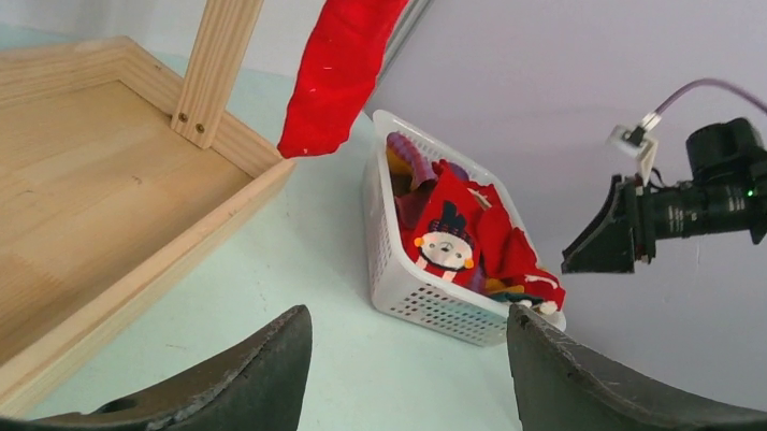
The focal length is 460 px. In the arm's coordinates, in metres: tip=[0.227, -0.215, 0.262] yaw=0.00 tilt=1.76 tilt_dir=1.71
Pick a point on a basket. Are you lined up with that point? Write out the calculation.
Basket: at (413, 296)
Where the gripper would land if lowered vertically: below the picture
Offset right in the picture ≈ 0.131 m
Offset up in the picture ≈ 0.271 m
Picture right, in the arm's axes = (cos(yaw), sin(yaw)) = (cos(0.00), sin(0.00)) = (1.000, 0.000)
Picture up, in the arm's axes = (-sin(yaw), cos(yaw)) = (0.000, 1.000)
Move = offset right × picture right + offset up × picture up = 0.131 × (1.000, 0.000) + 0.271 × (0.000, 1.000) = (0.131, 0.271) m
Target = tip + move = (0.227, -0.215) + (0.131, 0.271) = (0.358, 0.056) m
Distance to move = √(0.131² + 0.271²) = 0.301 m
Lined up (within 0.02 m)? 0.301 ≥ 0.02, so no
